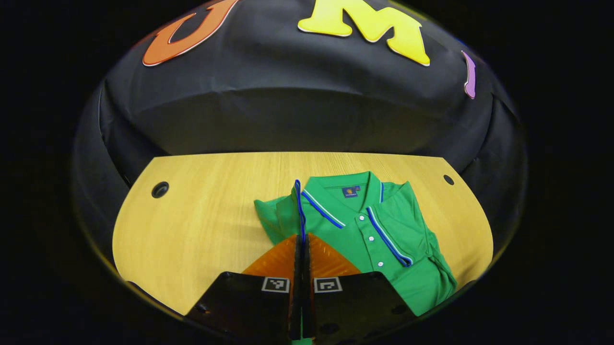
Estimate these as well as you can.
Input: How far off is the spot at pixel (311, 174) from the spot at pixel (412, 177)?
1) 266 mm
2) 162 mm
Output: 1
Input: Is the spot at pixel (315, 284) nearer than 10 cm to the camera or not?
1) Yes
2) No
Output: 1
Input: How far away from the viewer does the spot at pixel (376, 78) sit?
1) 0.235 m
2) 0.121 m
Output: 1
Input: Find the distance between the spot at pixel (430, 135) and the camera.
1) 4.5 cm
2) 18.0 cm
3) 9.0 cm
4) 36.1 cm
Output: 4
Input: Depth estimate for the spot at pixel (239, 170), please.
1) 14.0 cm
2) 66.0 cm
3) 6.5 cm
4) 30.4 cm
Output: 4
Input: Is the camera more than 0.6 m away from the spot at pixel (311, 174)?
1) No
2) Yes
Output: 1
